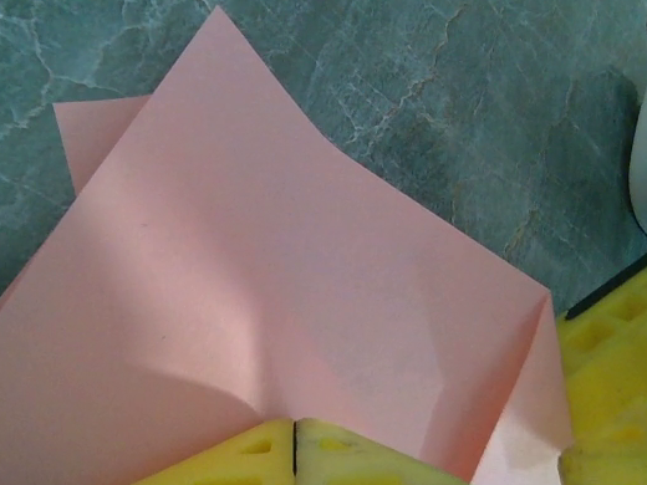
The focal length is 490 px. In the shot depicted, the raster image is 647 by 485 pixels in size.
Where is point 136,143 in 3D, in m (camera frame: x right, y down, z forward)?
(-0.032, -0.017, 0.083)

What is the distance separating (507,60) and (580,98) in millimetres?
45

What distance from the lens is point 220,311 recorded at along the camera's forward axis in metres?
0.086

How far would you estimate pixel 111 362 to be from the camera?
7.4 cm

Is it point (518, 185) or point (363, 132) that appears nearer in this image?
point (363, 132)

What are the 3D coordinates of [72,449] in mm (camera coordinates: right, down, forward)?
(-37, 31, 69)

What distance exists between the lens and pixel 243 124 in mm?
97

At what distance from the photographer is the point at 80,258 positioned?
7.4 centimetres

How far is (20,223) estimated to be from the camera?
0.072 metres

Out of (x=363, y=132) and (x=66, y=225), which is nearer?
(x=66, y=225)

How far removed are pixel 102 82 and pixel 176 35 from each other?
0.71 inches

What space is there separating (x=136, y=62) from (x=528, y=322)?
0.113 m

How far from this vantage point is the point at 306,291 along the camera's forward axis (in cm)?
9.8

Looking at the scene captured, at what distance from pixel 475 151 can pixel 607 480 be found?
0.286 feet

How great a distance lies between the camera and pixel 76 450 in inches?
2.72

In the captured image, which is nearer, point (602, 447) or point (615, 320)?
point (602, 447)

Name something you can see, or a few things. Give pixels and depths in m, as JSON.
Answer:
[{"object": "paper", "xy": [281, 276], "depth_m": 0.095}]

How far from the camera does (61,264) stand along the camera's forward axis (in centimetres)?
7.3
